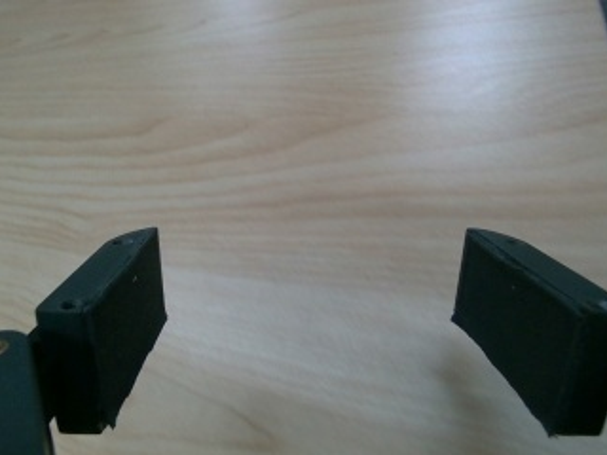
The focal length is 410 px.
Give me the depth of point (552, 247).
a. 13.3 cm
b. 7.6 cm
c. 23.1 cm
a.
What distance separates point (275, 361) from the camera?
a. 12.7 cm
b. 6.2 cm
a.
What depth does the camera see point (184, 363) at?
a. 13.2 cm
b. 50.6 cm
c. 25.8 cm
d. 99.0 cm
a.
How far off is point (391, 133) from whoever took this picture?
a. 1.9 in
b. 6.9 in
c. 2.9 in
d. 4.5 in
b.
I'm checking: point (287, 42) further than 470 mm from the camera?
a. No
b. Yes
a.
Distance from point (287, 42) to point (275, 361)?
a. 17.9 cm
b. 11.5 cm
a.
